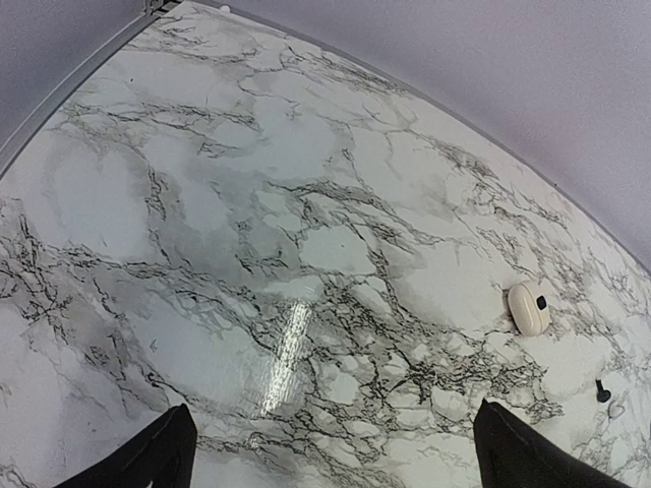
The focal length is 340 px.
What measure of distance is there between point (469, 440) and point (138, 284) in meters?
0.26

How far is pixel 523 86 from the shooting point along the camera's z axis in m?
0.35

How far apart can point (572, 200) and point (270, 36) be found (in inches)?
20.11

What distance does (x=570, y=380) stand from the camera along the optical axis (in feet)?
0.97

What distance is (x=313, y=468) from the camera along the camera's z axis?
184 mm

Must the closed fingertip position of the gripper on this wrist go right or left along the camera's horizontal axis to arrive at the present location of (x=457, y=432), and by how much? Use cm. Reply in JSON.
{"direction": "right", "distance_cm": 9.5}

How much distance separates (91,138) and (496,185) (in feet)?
1.35

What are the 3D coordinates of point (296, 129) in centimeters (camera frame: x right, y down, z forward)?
(-3.1, -10.5, 28.6)

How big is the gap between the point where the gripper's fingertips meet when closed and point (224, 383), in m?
0.12

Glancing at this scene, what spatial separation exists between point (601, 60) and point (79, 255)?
1.801 feet

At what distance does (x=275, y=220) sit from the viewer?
0.24 meters

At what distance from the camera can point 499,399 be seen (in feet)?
0.83

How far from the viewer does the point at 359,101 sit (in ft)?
1.10

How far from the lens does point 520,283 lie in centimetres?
29.3

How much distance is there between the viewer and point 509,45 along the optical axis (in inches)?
12.47

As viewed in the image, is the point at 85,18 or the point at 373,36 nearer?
the point at 85,18

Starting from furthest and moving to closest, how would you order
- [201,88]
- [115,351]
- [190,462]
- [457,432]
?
[201,88] → [457,432] → [115,351] → [190,462]

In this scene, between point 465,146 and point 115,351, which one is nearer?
point 115,351

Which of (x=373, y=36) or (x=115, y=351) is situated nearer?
(x=115, y=351)

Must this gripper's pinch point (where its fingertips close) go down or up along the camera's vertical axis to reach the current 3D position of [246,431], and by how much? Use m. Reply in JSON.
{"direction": "down", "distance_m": 0.054}

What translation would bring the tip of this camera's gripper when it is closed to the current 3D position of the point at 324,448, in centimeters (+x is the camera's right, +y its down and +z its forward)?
(-0.5, 7.1, 9.9)

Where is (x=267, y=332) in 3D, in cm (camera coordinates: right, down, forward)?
(-4.1, 5.2, 20.9)

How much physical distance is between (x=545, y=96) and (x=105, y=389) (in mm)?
531

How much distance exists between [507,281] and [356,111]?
226mm

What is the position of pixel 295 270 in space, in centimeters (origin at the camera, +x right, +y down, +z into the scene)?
(-2.5, 1.4, 23.4)

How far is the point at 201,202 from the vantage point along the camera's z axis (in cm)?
22.8

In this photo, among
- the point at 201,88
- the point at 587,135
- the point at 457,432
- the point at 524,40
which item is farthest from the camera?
the point at 587,135
